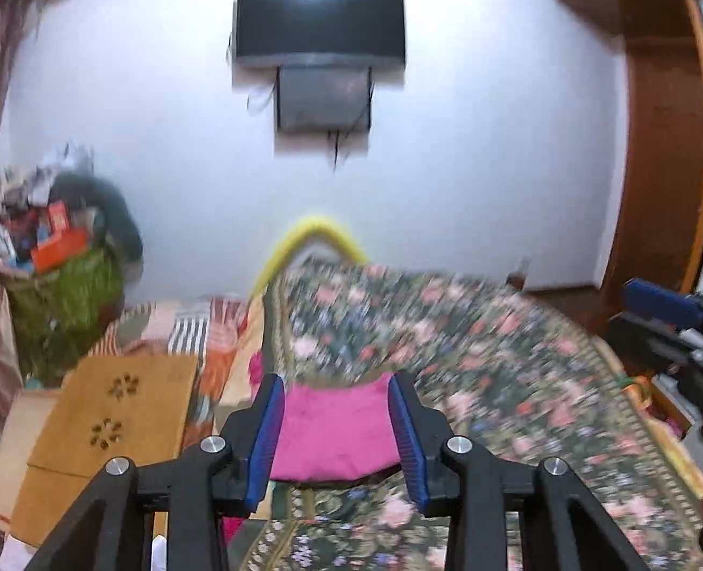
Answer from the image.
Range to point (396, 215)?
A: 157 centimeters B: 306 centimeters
A: 157 centimeters
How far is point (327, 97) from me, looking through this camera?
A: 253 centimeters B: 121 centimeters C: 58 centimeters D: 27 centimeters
B: 121 centimeters
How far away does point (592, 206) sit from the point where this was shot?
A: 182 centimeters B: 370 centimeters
A: 182 centimeters
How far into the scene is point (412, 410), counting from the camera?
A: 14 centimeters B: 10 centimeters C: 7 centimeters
B: 10 centimeters
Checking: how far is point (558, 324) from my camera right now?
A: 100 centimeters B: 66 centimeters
B: 66 centimeters
